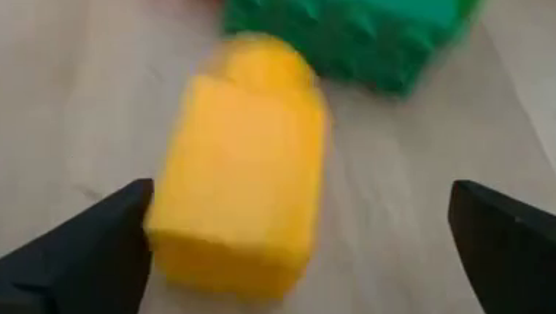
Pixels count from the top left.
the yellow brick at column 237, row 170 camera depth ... 9.3cm
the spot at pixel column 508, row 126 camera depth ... 14.9cm
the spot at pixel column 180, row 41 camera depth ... 14.6cm
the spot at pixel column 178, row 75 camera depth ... 14.0cm
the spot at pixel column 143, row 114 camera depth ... 13.1cm
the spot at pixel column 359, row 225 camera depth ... 12.6cm
